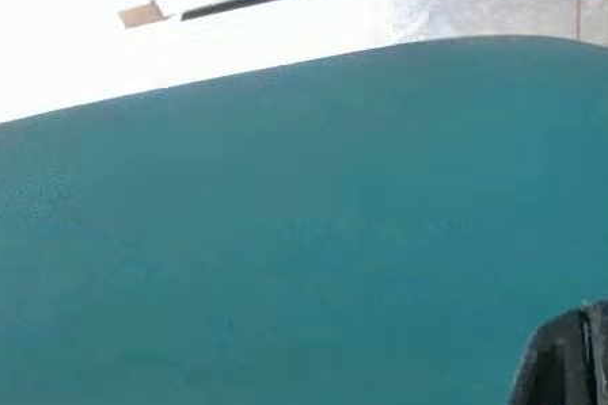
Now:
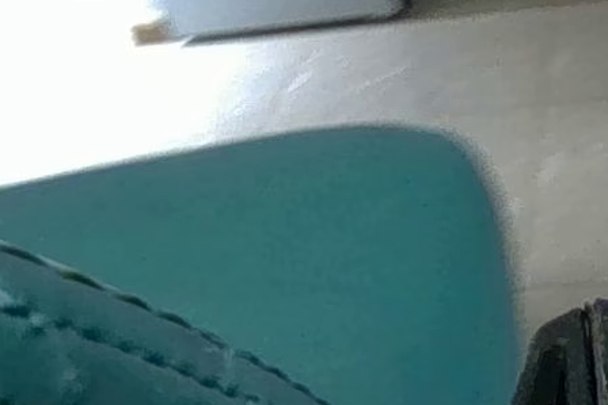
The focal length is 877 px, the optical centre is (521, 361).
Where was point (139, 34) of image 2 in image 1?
[125, 18]
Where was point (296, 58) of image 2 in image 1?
[297, 25]
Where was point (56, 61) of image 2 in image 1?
[47, 52]
